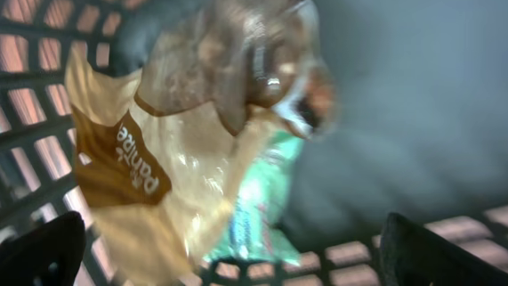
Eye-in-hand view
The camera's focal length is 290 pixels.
**To line the hand up with the pale green packet seen at <252, 242>, how far left or right, and how far up or down (millimetres)?**
18 mm right and 101 mm down should do it.

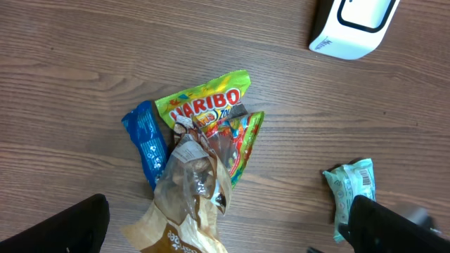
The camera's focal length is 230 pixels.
**To line the hand up with the brown packet seen at <176, 228>, how far left or right, and how far up or down (millimetres)?**
59 mm left and 156 mm down should do it.

